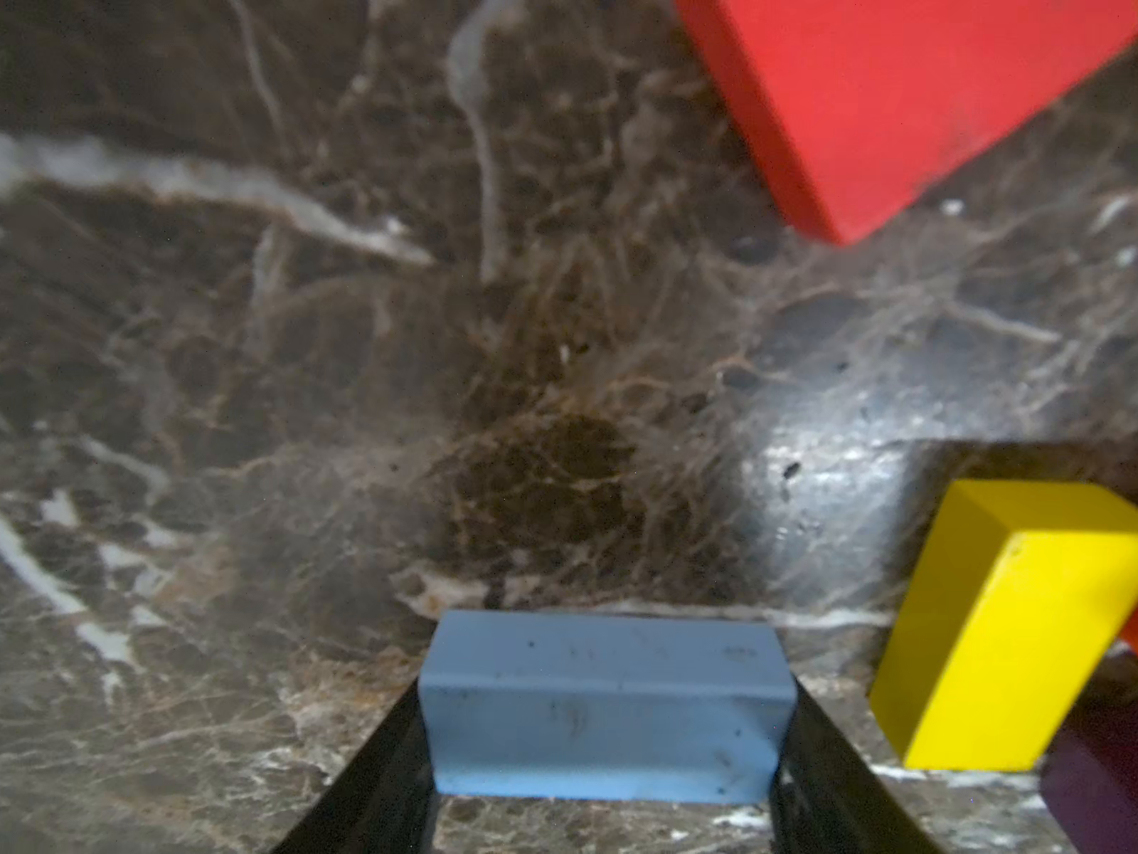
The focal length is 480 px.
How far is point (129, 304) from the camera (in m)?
0.065
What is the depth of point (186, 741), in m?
0.105
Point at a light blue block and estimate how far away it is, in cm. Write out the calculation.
Position in the image: (567, 704)
Edges: (420, 701), (791, 713)
Apparent size = sqrt((791 - 420)^2 + (713 - 701)^2) = 371 px
Physical size ≈ 6.0 cm
Depth = focal length * physical size / apparent size = 480 * 6.0 / 371 = 7.8 cm
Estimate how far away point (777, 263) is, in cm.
6.3
